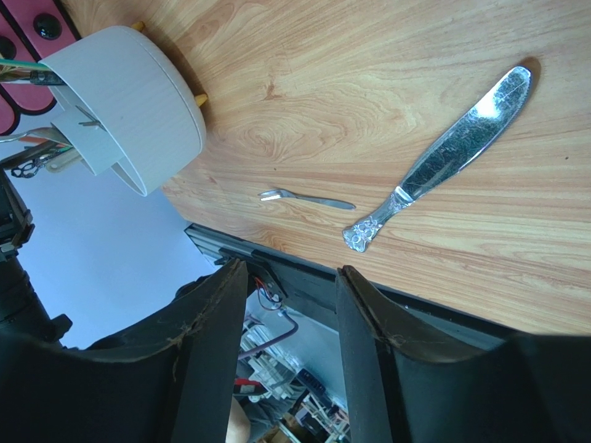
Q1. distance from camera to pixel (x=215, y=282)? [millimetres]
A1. approximately 116 mm

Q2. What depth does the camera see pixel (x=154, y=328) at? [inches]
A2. approximately 3.3 in

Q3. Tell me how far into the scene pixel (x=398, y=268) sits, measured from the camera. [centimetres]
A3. approximately 33.5 cm

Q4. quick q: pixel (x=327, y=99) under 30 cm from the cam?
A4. yep

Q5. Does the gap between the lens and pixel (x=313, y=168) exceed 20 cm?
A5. yep

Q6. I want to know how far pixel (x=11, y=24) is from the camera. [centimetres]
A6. approximately 46.5 cm

